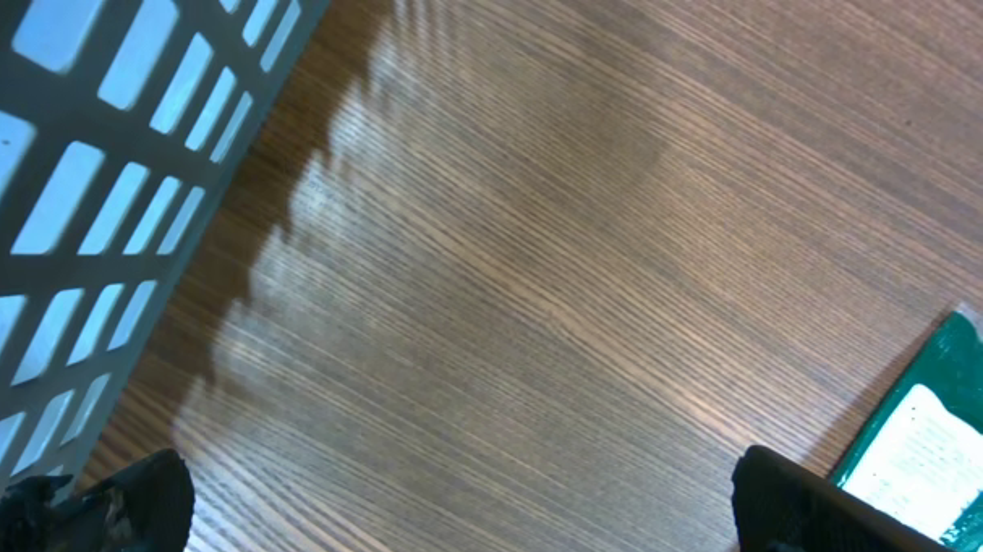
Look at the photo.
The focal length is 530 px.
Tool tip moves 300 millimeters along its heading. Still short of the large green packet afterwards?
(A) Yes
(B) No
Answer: (B) No
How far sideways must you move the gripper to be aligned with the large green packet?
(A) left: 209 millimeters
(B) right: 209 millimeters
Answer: (B) right: 209 millimeters
